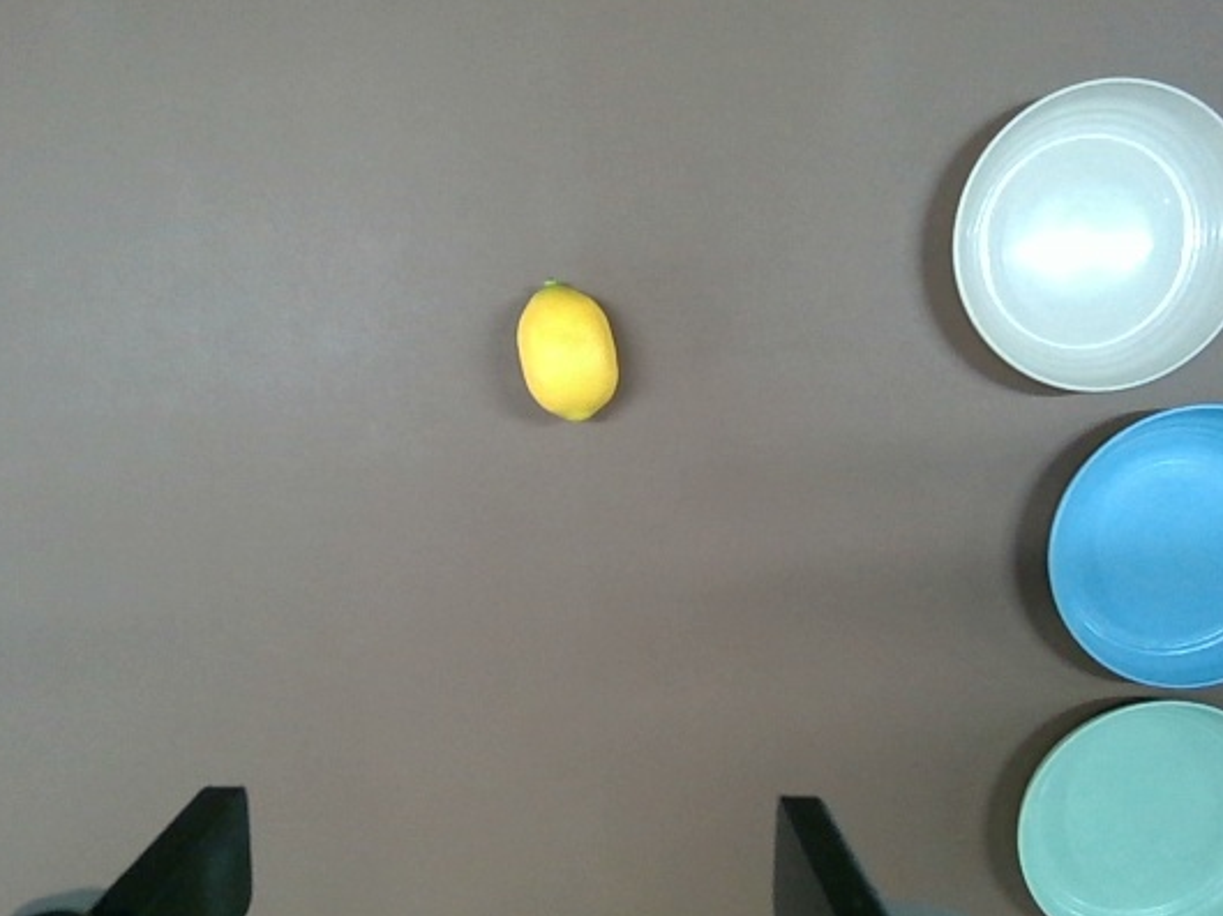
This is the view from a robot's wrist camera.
**If I push the blue plate seen at (1175, 536) from its left side, will it move away from the centre or toward the centre of the photo?**
Away from the centre.

**Reading the photo right to left like a line of Arabic text, do you come to the blue plate seen at (1175, 536) before or after the photo's centre?**
Before.

